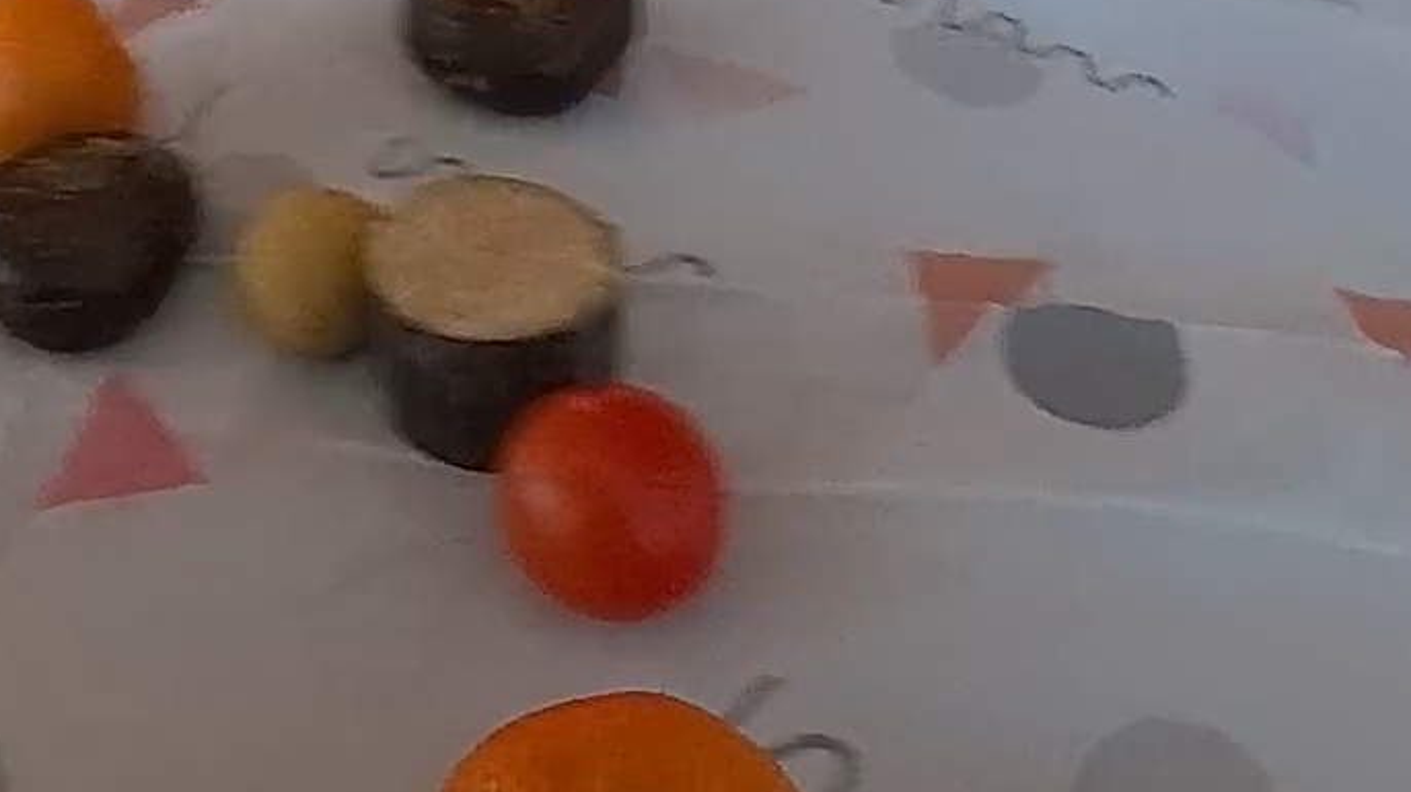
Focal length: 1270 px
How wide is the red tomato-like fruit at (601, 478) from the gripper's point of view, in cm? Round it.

3 cm

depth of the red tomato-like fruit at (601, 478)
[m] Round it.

0.15 m

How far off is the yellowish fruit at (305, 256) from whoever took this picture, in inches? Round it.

7 in

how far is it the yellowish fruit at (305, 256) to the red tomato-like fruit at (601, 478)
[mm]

61 mm

